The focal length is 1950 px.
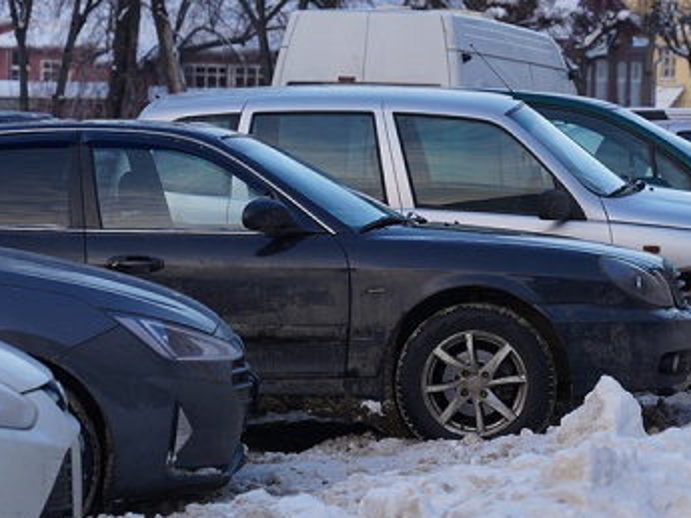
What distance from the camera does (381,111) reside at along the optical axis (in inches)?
414

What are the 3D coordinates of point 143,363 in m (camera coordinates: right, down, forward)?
(-0.72, 0.37, 6.96)

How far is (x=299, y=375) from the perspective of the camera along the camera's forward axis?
29.3 feet

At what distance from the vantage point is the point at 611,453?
6061mm

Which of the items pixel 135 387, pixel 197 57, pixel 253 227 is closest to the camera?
pixel 135 387

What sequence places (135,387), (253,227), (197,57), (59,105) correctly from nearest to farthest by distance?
1. (135,387)
2. (253,227)
3. (59,105)
4. (197,57)

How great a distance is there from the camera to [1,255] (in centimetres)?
745

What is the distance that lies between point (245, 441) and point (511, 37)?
8.71 metres

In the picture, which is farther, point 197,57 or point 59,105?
point 197,57

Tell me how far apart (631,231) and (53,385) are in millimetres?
5249

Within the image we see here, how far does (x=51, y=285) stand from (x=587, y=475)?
221cm

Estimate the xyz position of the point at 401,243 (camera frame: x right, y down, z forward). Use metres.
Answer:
(0.26, -0.07, 8.88)

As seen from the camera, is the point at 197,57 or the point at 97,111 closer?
the point at 97,111

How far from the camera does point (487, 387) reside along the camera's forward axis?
8845mm

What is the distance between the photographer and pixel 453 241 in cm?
891

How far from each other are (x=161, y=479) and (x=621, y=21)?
5449 cm

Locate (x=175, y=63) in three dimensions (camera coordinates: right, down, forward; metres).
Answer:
(-3.67, -4.24, 42.17)

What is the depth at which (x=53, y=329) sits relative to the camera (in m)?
6.99

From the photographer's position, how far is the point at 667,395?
9190mm

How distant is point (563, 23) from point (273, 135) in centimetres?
4329

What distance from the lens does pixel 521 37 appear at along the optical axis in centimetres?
1805

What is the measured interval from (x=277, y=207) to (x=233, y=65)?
2139 inches

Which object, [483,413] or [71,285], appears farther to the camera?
[483,413]
